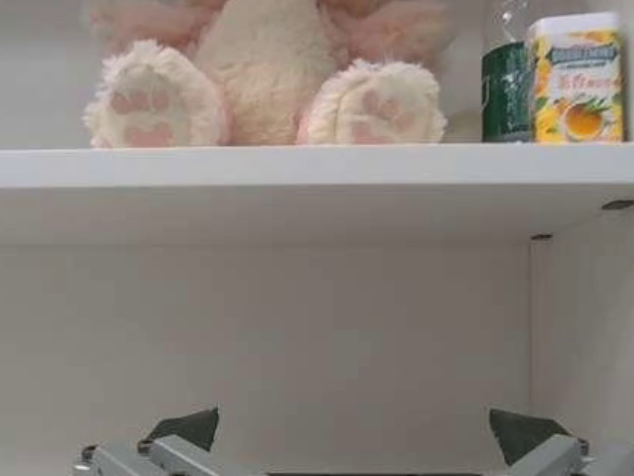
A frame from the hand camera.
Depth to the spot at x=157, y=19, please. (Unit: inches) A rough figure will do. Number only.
17

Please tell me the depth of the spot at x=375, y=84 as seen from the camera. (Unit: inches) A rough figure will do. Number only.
12

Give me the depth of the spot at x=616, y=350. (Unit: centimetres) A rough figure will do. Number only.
31

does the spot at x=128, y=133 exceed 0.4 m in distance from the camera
nope

